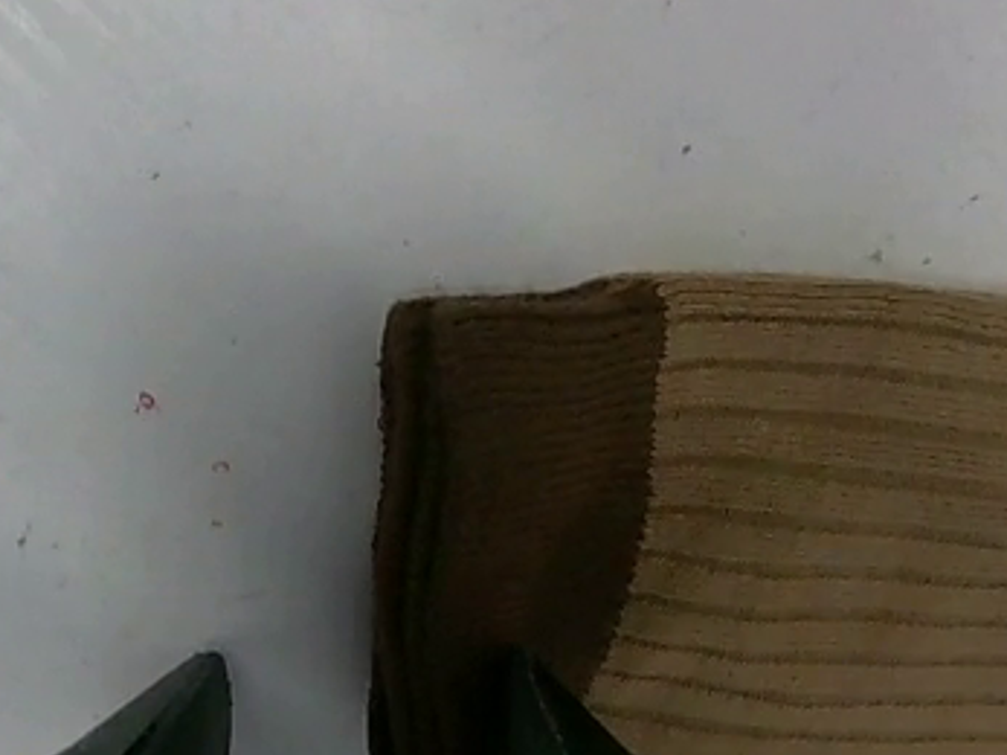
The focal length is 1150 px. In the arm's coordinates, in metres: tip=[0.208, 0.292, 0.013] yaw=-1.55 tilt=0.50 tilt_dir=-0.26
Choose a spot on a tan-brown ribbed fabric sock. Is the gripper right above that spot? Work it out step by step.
Tan-brown ribbed fabric sock: at (857, 547)
Where the gripper would land: (359, 679)
Error right in the image ≈ 0.068 m
Error up in the image ≈ 0.014 m
Image right, in the arm's axes = (cos(yaw), sin(yaw)) = (cos(-1.55), sin(-1.55)) = (0.021, -1.000)
Image up, in the arm's axes = (-sin(yaw), cos(yaw)) = (1.000, 0.021)
Move = error right × image right + error up × image up = 0.068 × (0.021, -1.000) + 0.014 × (1.000, 0.021) = (0.015, -0.068) m
Target = tip + move = (0.208, 0.292) + (0.015, -0.068) = (0.223, 0.224) m
Distance to move = √(0.015² + (-0.068)²) = 0.070 m
Lined up (within 0.02 m)? 0.070 ≥ 0.02, so no
